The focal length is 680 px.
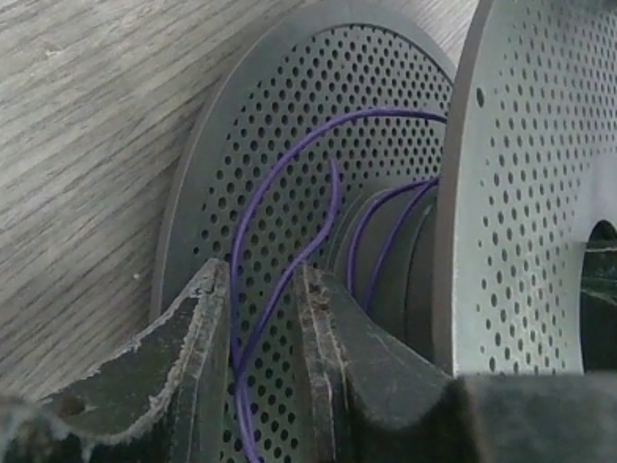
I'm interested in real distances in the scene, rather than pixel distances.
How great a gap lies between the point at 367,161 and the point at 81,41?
0.308ft

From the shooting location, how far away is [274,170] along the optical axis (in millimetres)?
172

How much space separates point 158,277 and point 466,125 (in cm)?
7.5

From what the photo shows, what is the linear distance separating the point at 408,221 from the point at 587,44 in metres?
0.066

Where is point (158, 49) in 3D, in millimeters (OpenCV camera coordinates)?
(-35, -42, 154)

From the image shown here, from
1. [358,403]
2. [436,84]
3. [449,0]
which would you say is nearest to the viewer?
[358,403]

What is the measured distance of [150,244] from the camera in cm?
15.3

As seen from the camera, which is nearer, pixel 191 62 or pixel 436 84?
pixel 191 62

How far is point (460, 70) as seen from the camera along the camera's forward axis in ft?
0.408

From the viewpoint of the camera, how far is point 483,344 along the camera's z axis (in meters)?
0.122

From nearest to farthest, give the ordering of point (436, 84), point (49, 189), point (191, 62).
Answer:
point (49, 189) < point (191, 62) < point (436, 84)

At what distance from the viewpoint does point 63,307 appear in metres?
0.137

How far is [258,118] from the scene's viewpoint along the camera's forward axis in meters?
0.172

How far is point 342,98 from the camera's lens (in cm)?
19.7

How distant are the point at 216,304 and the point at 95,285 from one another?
0.039m

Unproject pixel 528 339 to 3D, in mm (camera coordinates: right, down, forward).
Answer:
(43, 21, 137)

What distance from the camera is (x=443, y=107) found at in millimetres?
238

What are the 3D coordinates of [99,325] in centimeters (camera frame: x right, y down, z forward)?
(-4.4, 2.0, 14.4)

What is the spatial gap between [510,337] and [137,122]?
0.090 m

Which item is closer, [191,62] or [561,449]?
[561,449]

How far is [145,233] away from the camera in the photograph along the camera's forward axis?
15.2 cm

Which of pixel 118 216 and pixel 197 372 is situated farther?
pixel 118 216

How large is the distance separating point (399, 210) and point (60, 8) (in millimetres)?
109
